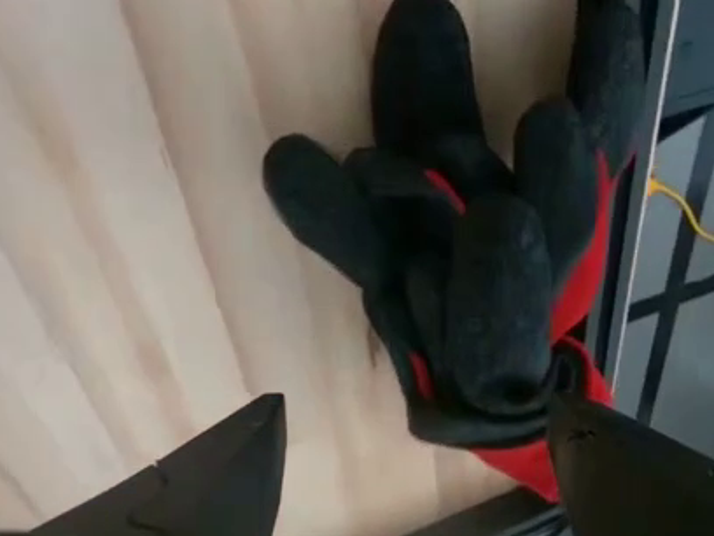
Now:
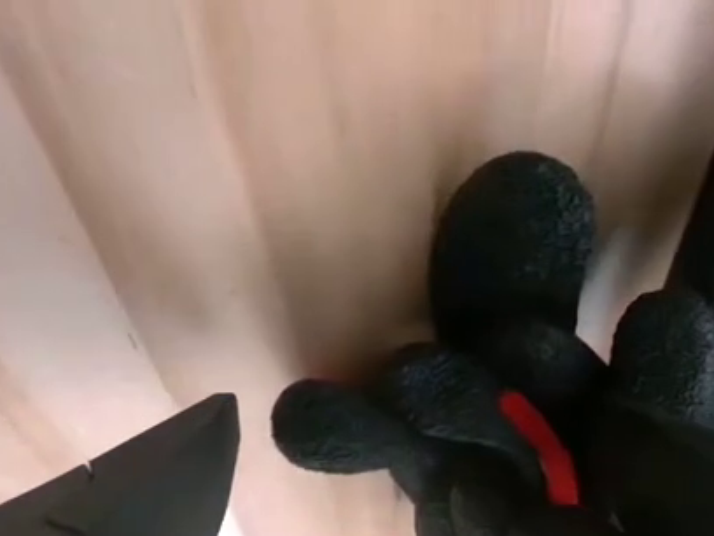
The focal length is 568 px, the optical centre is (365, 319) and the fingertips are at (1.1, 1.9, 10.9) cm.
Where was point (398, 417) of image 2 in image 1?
[358, 192]
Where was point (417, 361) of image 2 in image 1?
[365, 152]
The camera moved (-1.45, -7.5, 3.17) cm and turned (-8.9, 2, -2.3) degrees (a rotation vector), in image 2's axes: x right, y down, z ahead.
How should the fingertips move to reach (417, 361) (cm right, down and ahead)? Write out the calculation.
In image 1: (365, 152)
Lens distortion: small
Corrected for the turn = (365, 152) rotated by (8.9, -2, 2.3) degrees = (353, 50)
Disparity in y = 50 - 361 = -311 px
Pixels from centre = 50 - 319 = -269 px
Depth = (focal length * move down - pixels from centre * move ahead) / disparity = (568 * (-7.5) - (-269) * 3.17) / (-311) = (-4260 - (-852.73)) / (-311) = -3407.27 / (-311) = 11.0 cm
Right of the camera = (x - centre x) * depth / focal length = (417 - 365) * 11.0 / 568 = 1.0 cm
Down from the camera = (y - centre y) * depth / focal length = (361 - 319) * 11.0 / 568 = 0.8 cm
From the fingertips = (right, down, depth) - fingertips = (1.0, 0.8, 11.0) - (1.1, 1.9, 10.9) = (-0.1, -1.1, 0.1) cm
If I closed now, would that point be between the fingertips? yes
